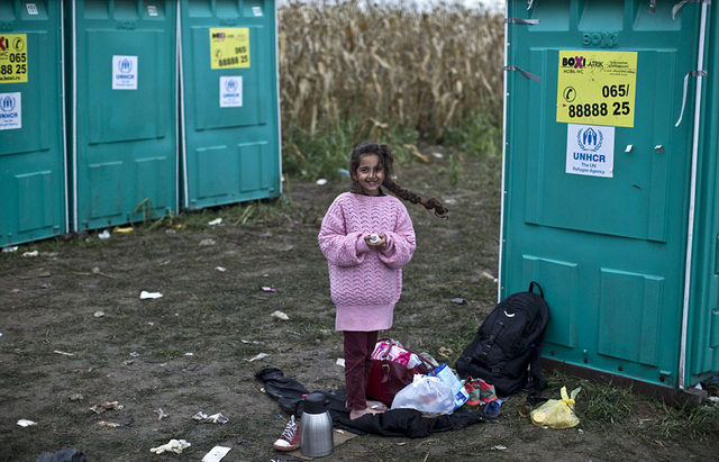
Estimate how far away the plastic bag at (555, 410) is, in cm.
522.3
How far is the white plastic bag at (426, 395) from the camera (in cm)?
527.3
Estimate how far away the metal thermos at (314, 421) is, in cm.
480.9
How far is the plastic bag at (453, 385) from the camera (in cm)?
537.1
